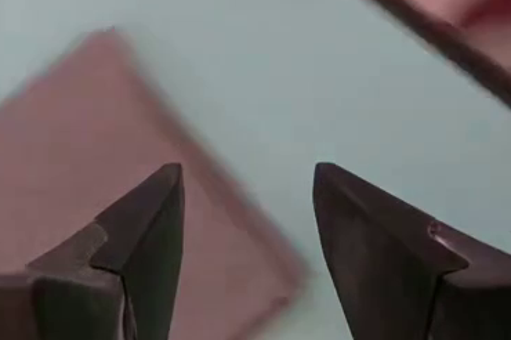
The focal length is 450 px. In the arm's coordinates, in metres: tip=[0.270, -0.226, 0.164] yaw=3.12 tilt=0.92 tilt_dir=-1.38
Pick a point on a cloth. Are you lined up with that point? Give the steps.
Cloth: at (82, 136)
Where the gripper would land, going straight down: (304, 288)
Gap right in the picture ≈ -0.141 m
Gap up in the picture ≈ 0.104 m
Picture right, in the arm's axes = (cos(yaw), sin(yaw)) = (cos(3.12), sin(3.12)) = (-1.000, 0.022)
Picture up, in the arm's axes = (-sin(yaw), cos(yaw)) = (-0.022, -1.000)
Move = gap right × picture right + gap up × picture up = -0.141 × (-1.000, 0.022) + 0.104 × (-0.022, -1.000) = (0.139, -0.107) m
Target = tip + move = (0.270, -0.226) + (0.139, -0.107) = (0.409, -0.333) m
Distance to move = √(0.139² + (-0.107)²) = 0.175 m
Lined up (within 0.02 m)? 0.175 ≥ 0.02, so no
